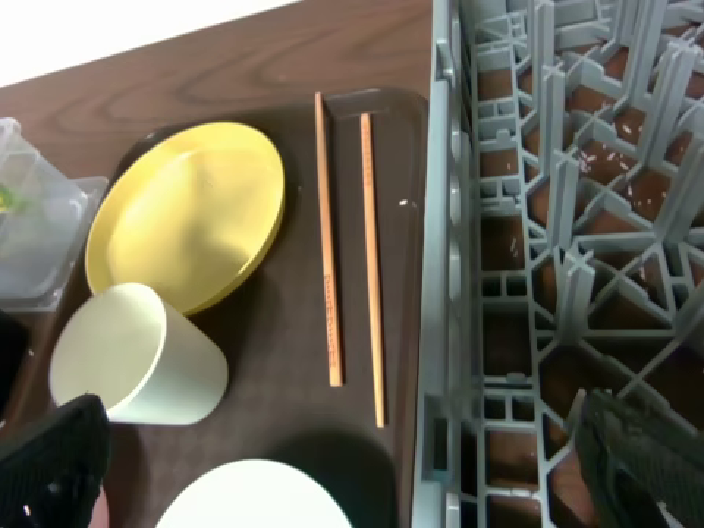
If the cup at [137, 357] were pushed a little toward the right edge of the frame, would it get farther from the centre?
No

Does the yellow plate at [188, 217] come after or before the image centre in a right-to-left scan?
After

